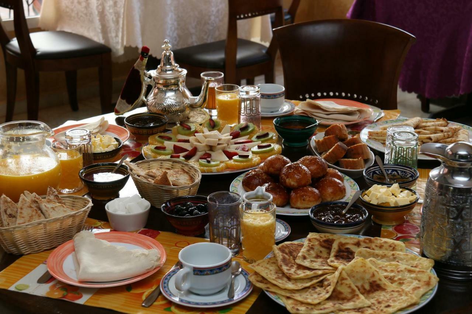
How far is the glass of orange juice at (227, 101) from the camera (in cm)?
207.2
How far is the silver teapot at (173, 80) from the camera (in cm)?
203.3
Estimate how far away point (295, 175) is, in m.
1.395
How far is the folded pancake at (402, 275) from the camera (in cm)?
105.5
